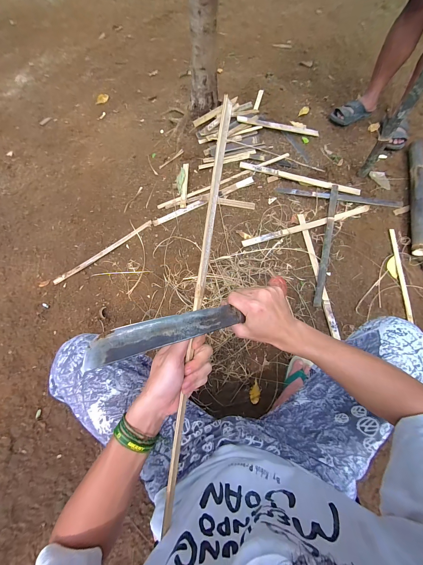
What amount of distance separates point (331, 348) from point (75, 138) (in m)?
1.676

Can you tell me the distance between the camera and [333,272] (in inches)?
36.96

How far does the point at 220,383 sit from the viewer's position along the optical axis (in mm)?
767

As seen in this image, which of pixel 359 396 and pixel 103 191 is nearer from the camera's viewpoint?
pixel 359 396

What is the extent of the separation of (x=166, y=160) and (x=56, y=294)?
0.812 meters

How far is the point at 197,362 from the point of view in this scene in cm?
32.8

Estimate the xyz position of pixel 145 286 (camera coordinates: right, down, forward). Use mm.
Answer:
(-269, 18, 928)

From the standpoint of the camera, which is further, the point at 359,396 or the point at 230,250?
the point at 230,250

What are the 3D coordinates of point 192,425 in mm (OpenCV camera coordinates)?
(-41, 312, 500)

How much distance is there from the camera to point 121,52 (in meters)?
1.811

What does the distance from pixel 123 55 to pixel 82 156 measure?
3.971 feet

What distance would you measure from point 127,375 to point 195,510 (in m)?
0.242

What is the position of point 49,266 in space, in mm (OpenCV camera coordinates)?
(-703, -69, 989)

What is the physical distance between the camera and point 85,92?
59.87 inches

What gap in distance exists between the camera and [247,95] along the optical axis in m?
1.334

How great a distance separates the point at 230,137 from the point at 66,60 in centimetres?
172.4

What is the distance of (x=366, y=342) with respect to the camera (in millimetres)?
444

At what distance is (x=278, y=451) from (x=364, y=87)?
80.30 inches

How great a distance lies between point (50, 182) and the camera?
1216mm

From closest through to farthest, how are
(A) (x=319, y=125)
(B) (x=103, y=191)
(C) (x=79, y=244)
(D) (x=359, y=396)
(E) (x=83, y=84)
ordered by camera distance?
1. (D) (x=359, y=396)
2. (C) (x=79, y=244)
3. (B) (x=103, y=191)
4. (A) (x=319, y=125)
5. (E) (x=83, y=84)

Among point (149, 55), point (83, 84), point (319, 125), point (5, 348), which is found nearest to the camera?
point (5, 348)

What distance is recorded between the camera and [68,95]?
1524mm

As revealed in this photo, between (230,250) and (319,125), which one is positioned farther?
(319,125)
